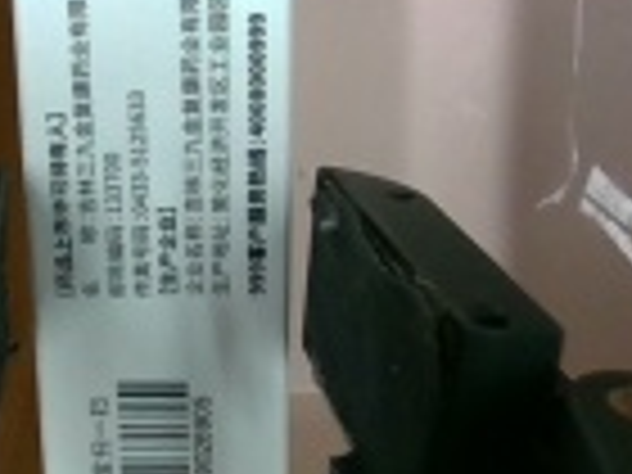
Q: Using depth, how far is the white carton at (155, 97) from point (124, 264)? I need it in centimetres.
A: 1.6 cm.
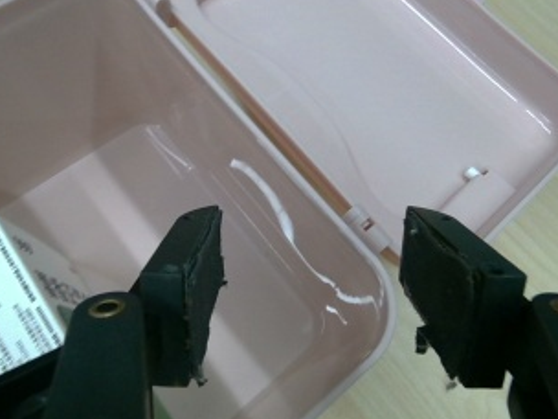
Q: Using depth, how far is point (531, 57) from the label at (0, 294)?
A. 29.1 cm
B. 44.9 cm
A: A
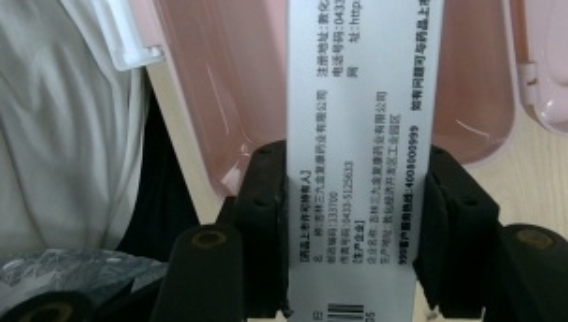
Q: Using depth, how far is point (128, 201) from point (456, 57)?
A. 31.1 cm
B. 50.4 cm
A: A
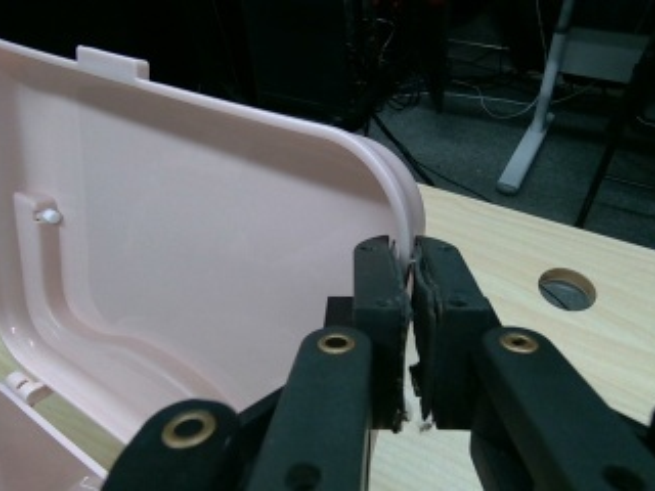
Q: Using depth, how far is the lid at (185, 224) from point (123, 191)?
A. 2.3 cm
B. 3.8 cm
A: B
